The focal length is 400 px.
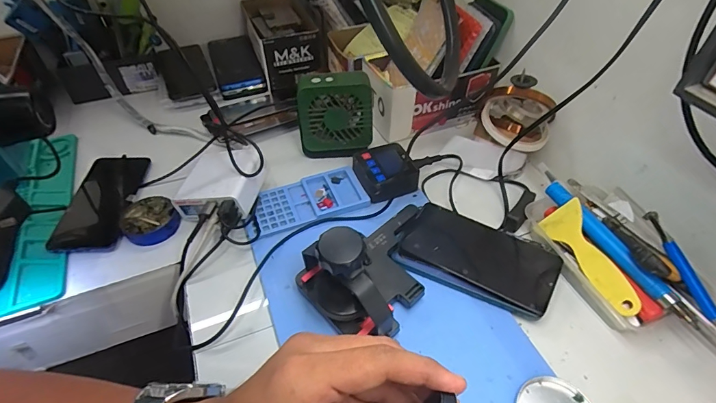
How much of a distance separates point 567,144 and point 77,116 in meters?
0.757

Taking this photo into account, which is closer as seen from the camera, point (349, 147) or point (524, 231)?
point (524, 231)

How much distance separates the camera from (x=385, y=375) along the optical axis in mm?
203

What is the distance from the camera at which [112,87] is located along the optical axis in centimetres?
62.1

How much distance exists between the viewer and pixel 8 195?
1.131 ft

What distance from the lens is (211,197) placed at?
0.449 metres

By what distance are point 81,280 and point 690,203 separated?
0.632m

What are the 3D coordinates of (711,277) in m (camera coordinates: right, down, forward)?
(0.340, 0.073, 0.380)

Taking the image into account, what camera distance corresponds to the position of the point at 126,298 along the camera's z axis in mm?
445

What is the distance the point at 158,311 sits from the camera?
1.583ft

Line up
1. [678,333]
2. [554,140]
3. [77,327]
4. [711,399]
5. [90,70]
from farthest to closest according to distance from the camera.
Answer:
[90,70] > [554,140] > [77,327] > [678,333] > [711,399]

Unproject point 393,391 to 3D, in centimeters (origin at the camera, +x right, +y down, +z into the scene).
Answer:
(2.1, 11.5, 23.9)

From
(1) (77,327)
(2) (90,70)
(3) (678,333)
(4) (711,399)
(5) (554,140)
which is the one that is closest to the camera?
(4) (711,399)

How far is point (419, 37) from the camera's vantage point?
538 millimetres

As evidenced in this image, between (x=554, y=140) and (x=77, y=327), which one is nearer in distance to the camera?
(x=77, y=327)

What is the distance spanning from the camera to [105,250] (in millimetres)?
452

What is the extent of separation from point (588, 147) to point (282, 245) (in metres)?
0.380

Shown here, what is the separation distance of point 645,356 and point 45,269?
2.034 feet

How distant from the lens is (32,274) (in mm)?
428

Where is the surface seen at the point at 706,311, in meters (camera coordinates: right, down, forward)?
(0.319, 0.101, 0.363)

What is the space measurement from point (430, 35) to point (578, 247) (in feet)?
1.041

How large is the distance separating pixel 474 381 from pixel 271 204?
0.293m

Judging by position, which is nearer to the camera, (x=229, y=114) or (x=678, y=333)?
(x=678, y=333)
